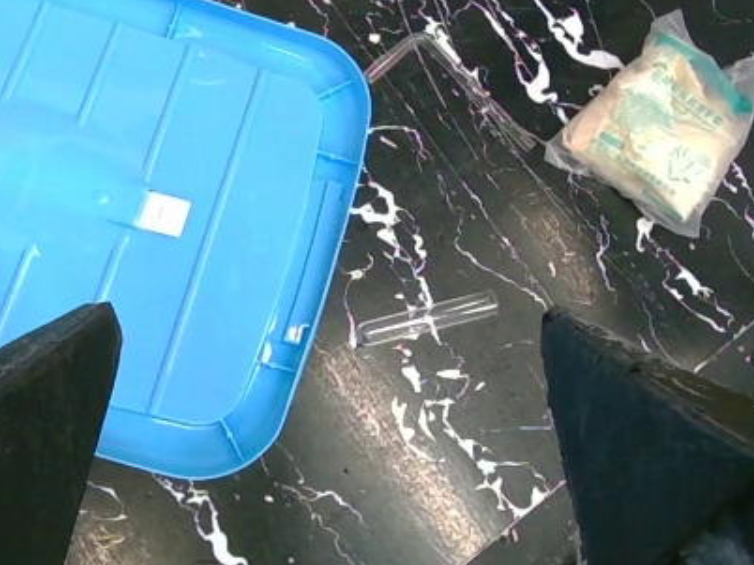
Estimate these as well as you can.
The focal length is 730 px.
Q1. Going to the blue lid and then back again, does the gripper move leftward first, in the camera's view?
A1. yes

Q2. Suppose the camera faces due south. Is the loose tube on the east or west side of the blue lid?
A2. west

Q3. If I drag the loose tube straight toward the wad, which way does it move in the image, left or right?
A3. right

Q4. Pulling a blind down over this picture from the top, which disappears first: the blue lid or the loose tube?
A4. the blue lid

Q5. Moving sideways, through which edge could the wad leave the frame only after the longer trip: left or right?
A5. left

